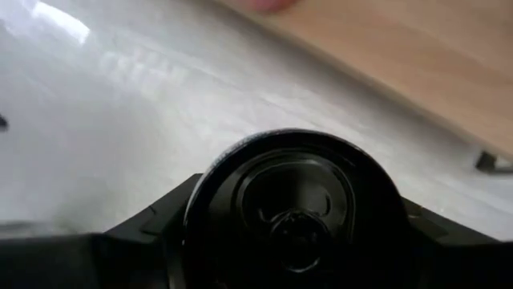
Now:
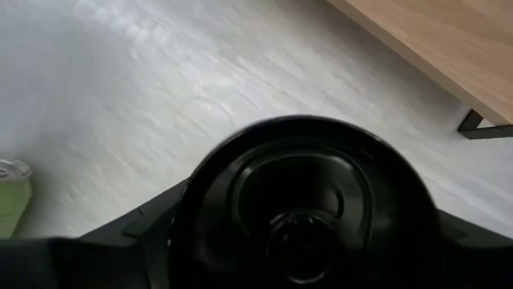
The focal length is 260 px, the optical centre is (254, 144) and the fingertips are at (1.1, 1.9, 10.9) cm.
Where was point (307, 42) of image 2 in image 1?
[315, 95]
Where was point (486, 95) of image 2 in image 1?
[486, 132]
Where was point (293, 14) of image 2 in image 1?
[297, 70]
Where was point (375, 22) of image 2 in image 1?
[366, 74]
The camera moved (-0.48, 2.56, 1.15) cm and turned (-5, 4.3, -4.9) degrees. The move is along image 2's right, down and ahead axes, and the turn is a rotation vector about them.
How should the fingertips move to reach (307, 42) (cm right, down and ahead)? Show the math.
Match in image 1: (315, 95)
Lens distortion: small
Without the rotation = (315, 95) rotated by (5, -4.3, 4.9) degrees = (301, 77)
Shift in y = 77 - 42 = 35 px
Pixels from centre = 77 - 144 = -67 px
Depth = (focal length × move down - pixels from centre × move ahead) / shift = (260 × 2.56 - (-67) × 1.15) / 35 = (665.6 - (-77.05)) / 35 = 742.65 / 35 = 21.2 cm
Right of the camera = (x - centre x) × depth / focal length = (307 - 254) × 21.2 / 260 = 4.3 cm
Down from the camera = (y - centre y) × depth / focal length = (42 - 144) × 21.2 / 260 = -8.3 cm
From the fingertips = (right, down, depth) - fingertips = (4.3, -8.3, 21.2) - (1.1, 1.9, 10.9) = (3.2, -10.2, 10.3) cm
Would the fingertips close on that exact spot? no
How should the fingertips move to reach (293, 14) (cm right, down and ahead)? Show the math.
Match in image 1: (297, 70)
Lens distortion: small
Without the rotation = (297, 70) rotated by (5, -4.3, 4.9) degrees = (285, 49)
Shift in y = 49 - 14 = 35 px
Pixels from centre = 49 - 144 = -95 px
Depth = (focal length × move down - pixels from centre × move ahead) / shift = (260 × 2.56 - (-95) × 1.15) / 35 = (665.6 - (-109.25)) / 35 = 774.85 / 35 = 22.1 cm
Right of the camera = (x - centre x) × depth / focal length = (293 - 254) × 22.1 / 260 = 3.3 cm
Down from the camera = (y - centre y) × depth / focal length = (14 - 144) × 22.1 / 260 = -11.1 cm
From the fingertips = (right, down, depth) - fingertips = (3.3, -11.1, 22.1) - (1.1, 1.9, 10.9) = (2.2, -13.0, 11.2) cm
Would the fingertips close on that exact spot? no
